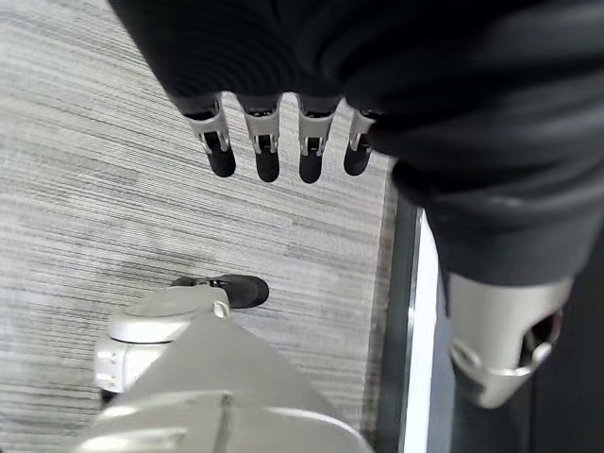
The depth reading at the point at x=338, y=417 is 124 millimetres.
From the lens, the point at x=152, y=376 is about 132 millimetres away.
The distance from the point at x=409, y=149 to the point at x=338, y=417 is 112 millimetres.
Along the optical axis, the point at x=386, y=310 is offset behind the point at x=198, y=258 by 133 millimetres.
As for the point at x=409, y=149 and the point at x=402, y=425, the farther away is the point at x=402, y=425.
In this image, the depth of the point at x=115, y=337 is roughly 252 millimetres.
